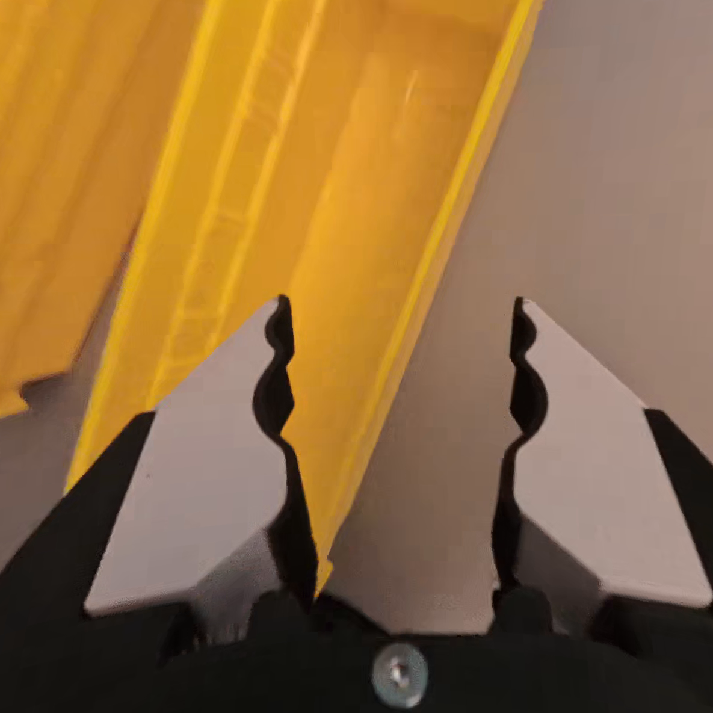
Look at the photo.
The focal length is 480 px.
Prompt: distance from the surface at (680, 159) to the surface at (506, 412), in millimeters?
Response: Roughly 146 millimeters in a straight line.

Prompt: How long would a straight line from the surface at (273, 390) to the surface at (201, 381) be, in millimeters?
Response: Looks like 14 millimeters.

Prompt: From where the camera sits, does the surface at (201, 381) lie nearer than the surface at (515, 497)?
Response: No

